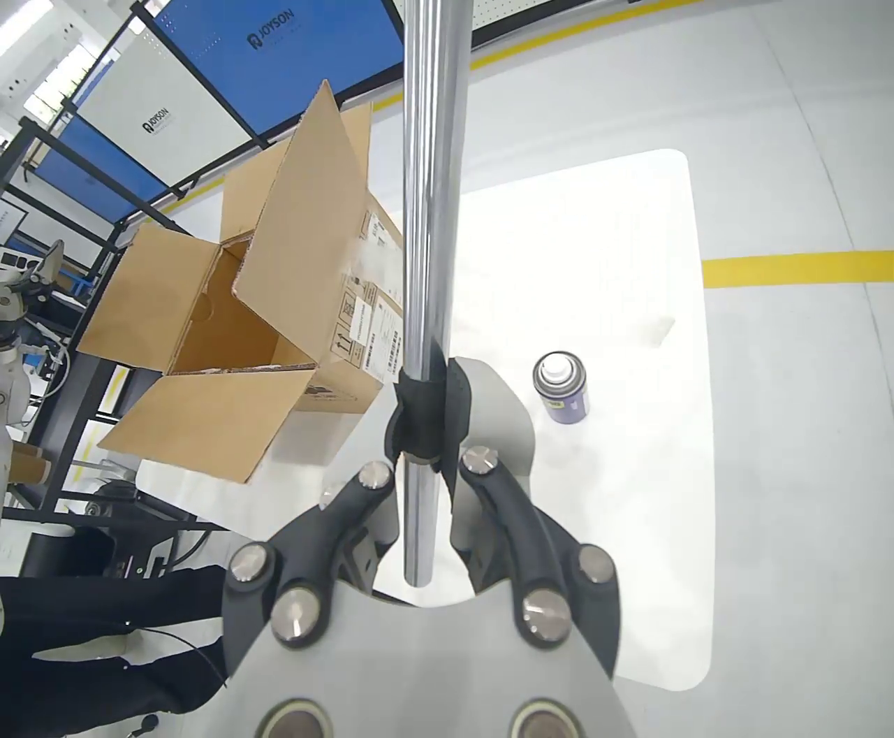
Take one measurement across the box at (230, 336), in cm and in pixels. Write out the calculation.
True size ≈ 44.2 cm
Endpoints: (111, 430), (386, 214)
Apparent size = sqrt((386 - 111)^2 + (430 - 214)^2) = 350 px
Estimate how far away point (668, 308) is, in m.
0.352
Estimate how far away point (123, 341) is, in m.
0.454
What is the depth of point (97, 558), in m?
1.266
